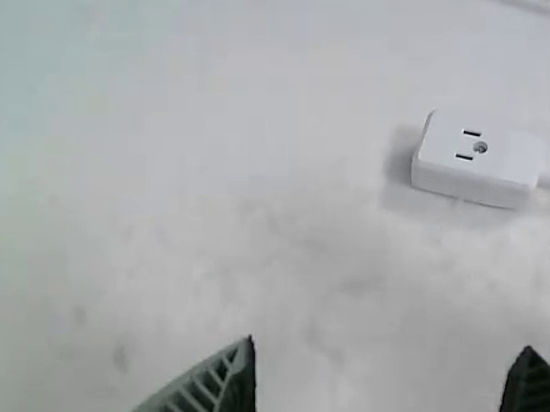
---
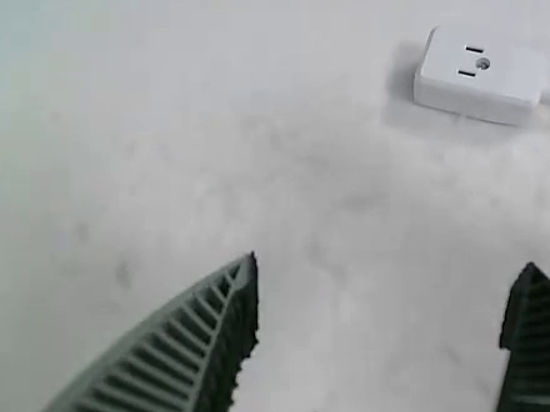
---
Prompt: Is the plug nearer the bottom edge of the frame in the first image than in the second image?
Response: yes

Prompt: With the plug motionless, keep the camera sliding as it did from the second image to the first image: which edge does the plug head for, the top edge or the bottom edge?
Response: the bottom edge

